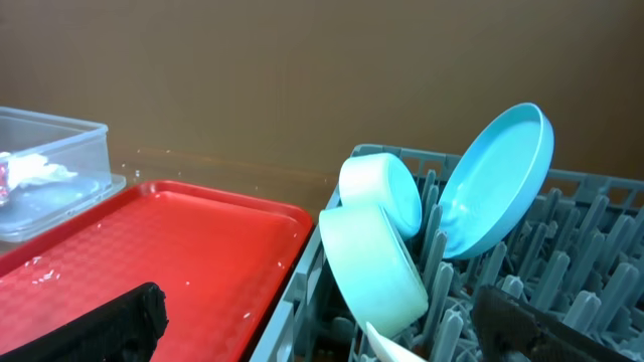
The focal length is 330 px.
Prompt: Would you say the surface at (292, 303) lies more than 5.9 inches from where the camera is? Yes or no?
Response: Yes

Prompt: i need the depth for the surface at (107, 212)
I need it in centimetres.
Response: ~45.8 centimetres

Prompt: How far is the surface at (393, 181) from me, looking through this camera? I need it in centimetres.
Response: ~34.8 centimetres

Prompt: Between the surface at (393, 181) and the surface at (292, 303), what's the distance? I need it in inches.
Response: ~7.3 inches

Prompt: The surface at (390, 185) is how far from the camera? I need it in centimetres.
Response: ~33.7 centimetres

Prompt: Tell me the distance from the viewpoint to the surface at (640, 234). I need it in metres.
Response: ~0.372 metres

